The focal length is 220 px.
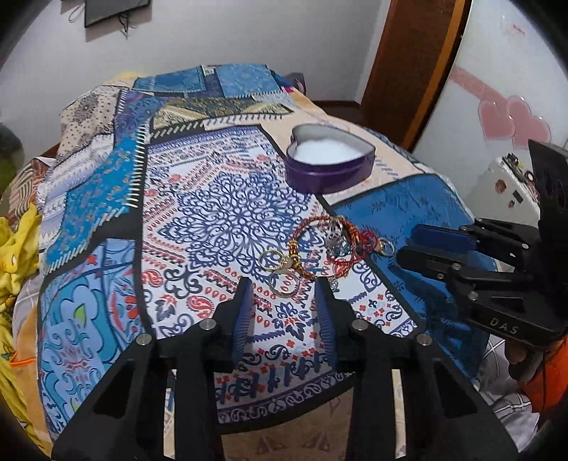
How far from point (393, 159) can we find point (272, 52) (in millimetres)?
1511

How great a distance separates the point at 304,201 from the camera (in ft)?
0.681

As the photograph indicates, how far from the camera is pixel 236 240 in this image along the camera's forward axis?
174mm

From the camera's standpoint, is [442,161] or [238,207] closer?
[238,207]

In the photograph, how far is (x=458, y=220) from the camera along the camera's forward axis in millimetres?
195

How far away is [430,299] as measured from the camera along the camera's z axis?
0.137 m

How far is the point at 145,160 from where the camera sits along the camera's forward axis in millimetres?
232

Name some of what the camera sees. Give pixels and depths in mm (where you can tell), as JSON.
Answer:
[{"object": "patterned bedspread", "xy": [177, 198], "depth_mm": 200}, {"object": "silver ring", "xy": [283, 283]}]

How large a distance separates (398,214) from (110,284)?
0.251 metres

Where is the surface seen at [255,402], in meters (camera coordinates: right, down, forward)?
(-0.015, 0.090, 0.086)

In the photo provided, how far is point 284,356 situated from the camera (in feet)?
0.363

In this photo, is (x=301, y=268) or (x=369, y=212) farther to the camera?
(x=369, y=212)

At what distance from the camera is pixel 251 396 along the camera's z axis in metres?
0.088

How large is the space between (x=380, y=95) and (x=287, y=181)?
2.104 metres

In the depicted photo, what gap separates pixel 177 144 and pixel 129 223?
0.496 ft

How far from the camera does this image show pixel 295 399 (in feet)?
0.298

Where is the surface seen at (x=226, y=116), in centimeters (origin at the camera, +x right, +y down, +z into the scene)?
(-9.1, -17.7, 30.3)

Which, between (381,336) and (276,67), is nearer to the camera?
(381,336)
